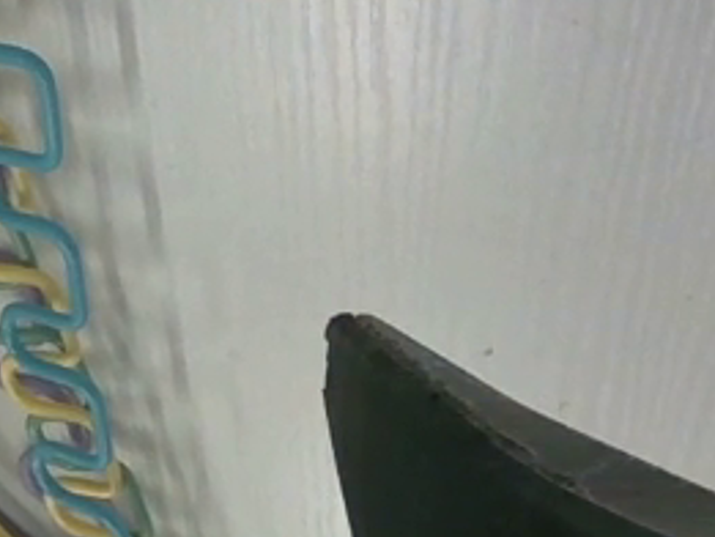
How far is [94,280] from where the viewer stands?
0.335m

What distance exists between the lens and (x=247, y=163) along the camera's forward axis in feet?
0.967

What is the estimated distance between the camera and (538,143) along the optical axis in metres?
0.267

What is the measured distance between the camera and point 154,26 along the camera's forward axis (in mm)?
281

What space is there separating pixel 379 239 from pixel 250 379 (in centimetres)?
6.5

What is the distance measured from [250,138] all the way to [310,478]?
0.109 m

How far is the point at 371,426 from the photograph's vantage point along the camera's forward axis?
0.443 feet

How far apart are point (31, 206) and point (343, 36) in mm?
110

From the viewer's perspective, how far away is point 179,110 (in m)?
0.292

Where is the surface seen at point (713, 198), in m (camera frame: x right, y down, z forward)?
(0.068, -0.015, 0.262)

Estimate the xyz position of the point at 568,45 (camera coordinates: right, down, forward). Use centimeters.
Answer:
(4.0, -4.5, 25.3)

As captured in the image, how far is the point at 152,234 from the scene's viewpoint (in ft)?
1.044

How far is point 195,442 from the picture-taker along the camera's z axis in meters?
0.357

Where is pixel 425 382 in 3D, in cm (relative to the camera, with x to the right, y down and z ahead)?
(0.6, 1.1, 12.2)

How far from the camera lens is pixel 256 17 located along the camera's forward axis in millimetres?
271
